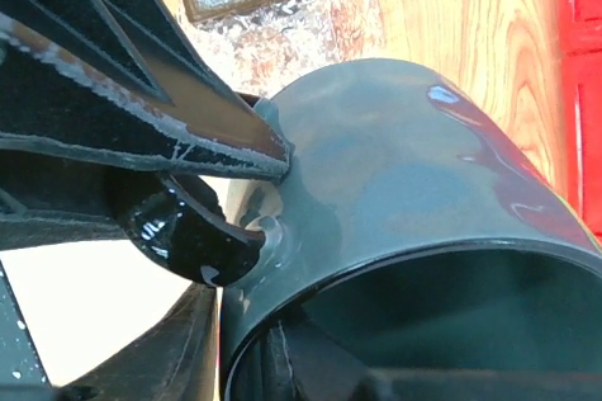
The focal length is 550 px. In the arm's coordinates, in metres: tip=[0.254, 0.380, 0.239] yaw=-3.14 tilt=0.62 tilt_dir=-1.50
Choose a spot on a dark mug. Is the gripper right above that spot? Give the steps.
Dark mug: pixel (412, 239)
Spot straight below the gripper: (248, 166)
Gap right in the image ≈ 0.038 m
Gap up in the image ≈ 0.030 m (measured parallel to the ground, though from here the point appears below the landing spot)
Image right, in the arm's axes = (cos(yaw), sin(yaw)) = (cos(-3.14), sin(-3.14)) = (-1.000, -0.002)
Image up, in the arm's axes = (-sin(yaw), cos(yaw)) = (0.002, -1.000)
Move = gap right × image right + gap up × image up = 0.038 × (-1.000, -0.002) + 0.030 × (0.002, -1.000) = (-0.038, -0.030) m
Target = tip + move = (0.254, 0.380) + (-0.038, -0.030) = (0.216, 0.350) m
Length of the move = √((-0.038)² + (-0.030)²) = 0.048 m
Lined up (within 0.02 m)? 0.048 ≥ 0.02, so no
